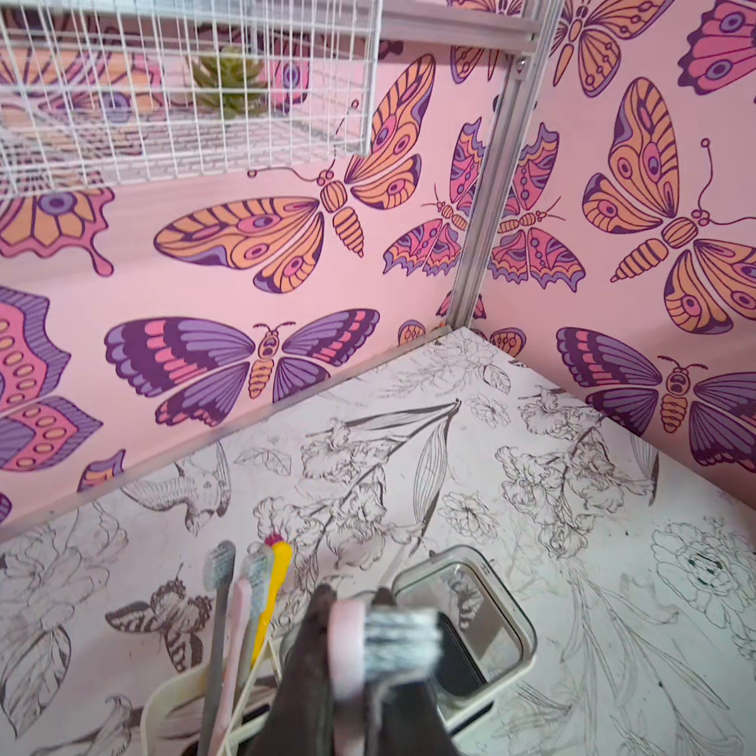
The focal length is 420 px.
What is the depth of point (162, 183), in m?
0.380
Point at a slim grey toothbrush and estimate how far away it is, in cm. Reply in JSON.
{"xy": [259, 562], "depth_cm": 21.3}
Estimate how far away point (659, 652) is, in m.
0.375
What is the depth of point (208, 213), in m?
0.417
